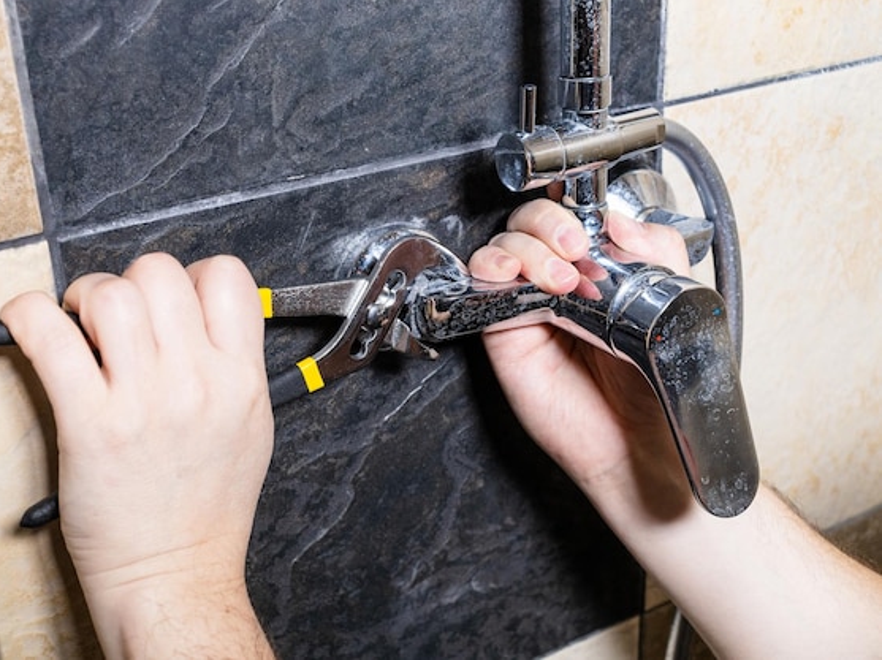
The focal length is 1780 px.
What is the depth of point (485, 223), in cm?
76.9
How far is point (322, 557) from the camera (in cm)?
78.1
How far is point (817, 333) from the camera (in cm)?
94.4
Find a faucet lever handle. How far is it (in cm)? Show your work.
Location: (694, 386)
Opposite edges: (656, 279), (738, 513)
Size in pixels = √((738 − 656)² + (513 − 279)²) = 248 px
Physical size ≈ 9.6 cm
Depth = focal length × physical size ÷ size in pixels = 1780 × 9.6 ÷ 248 = 68.9 cm
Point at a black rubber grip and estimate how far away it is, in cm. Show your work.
Location: (277, 399)
Opposite edges: (21, 519), (303, 377)
Size in pixels = √((303 − 21)² + (519 − 377)²) = 316 px
Physical size ≈ 12.3 cm
Depth = focal length × physical size ÷ size in pixels = 1780 × 12.3 ÷ 316 = 69.3 cm
